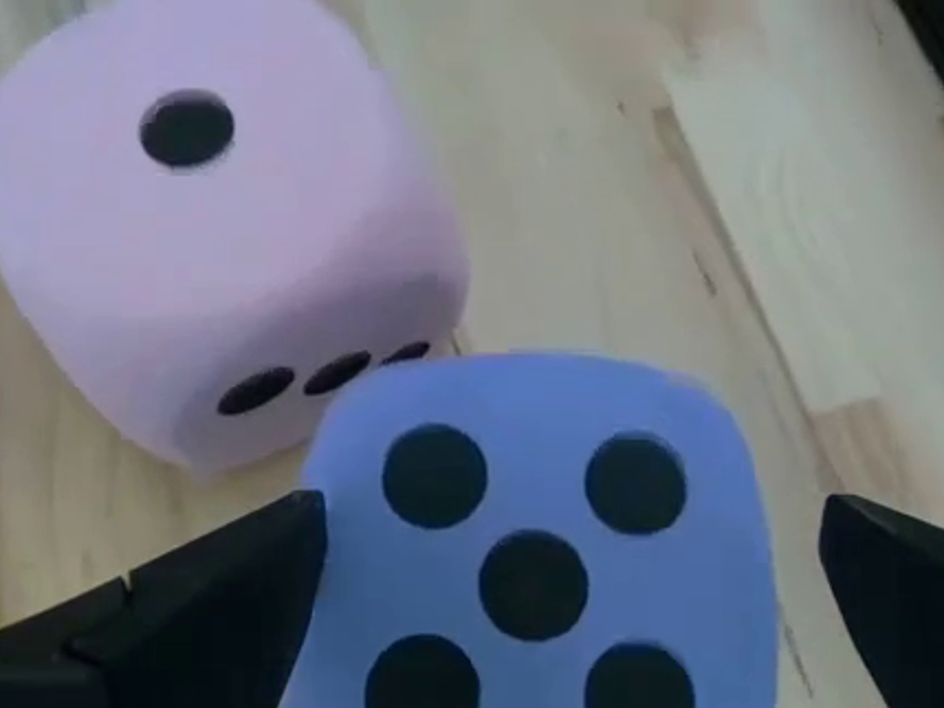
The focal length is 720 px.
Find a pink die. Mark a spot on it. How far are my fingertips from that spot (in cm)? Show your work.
Where the fingertips would meet: pixel (581, 518), depth ≈ 10.9 cm
Pink die: pixel (216, 223), depth ≈ 12.6 cm
Ahead = object depth - fingertip depth = 12.6 - 10.9 = 1.7 cm
Right of the fingertips ≈ -6.2 cm
Down from the fingertips ≈ -4.9 cm
Total distance = sqrt(ahead^2 + right^2 + down^2) = sqrt(1.7^2 + (-6.2)^2 + (-4.9)^2) = 8.1 cm
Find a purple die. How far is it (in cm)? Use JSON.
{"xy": [540, 656], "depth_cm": 10.6}
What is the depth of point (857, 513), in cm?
9.8
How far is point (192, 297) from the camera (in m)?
0.121
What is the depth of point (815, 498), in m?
0.201
